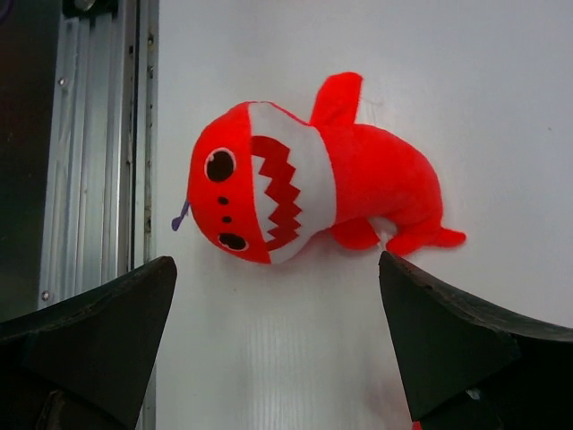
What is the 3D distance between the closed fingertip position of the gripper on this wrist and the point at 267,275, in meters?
0.17

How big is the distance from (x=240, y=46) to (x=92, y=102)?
0.18 m

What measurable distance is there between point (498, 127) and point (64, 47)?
47.7 cm

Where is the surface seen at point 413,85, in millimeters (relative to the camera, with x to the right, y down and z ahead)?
(112, -119, 317)

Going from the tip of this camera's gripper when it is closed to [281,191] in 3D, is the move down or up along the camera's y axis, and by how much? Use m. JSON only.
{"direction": "up", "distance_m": 0.036}

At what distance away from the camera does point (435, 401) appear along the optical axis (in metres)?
0.09

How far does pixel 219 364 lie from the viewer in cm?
30.5

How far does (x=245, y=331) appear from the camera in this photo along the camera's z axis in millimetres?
306

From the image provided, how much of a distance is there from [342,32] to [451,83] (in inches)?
4.53

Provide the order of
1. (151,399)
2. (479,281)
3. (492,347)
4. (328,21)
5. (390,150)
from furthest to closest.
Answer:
(328,21)
(151,399)
(479,281)
(390,150)
(492,347)

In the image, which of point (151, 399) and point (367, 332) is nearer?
point (367, 332)

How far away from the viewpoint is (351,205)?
0.24m

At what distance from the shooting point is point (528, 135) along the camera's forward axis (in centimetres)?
28.8

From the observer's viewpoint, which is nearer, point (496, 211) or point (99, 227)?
point (496, 211)

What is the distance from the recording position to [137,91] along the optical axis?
38.6cm

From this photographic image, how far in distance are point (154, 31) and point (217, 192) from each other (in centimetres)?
27.9

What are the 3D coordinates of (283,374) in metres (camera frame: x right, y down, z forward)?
(-0.004, 0.130, 0.292)

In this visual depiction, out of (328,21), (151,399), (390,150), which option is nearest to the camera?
(390,150)

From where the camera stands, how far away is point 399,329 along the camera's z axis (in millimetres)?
122

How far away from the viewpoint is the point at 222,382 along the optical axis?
0.988 ft

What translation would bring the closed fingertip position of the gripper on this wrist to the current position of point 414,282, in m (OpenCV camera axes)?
(0.044, 0.001, -0.042)

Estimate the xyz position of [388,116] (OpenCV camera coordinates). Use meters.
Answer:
(0.089, -0.091, 0.316)

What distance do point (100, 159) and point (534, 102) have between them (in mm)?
415

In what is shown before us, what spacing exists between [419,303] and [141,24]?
0.44m

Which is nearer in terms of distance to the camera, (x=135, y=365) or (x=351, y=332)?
(x=135, y=365)

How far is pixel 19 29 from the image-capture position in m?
0.44

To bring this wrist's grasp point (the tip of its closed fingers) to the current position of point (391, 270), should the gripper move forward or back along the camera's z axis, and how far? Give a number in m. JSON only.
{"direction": "back", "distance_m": 0.018}
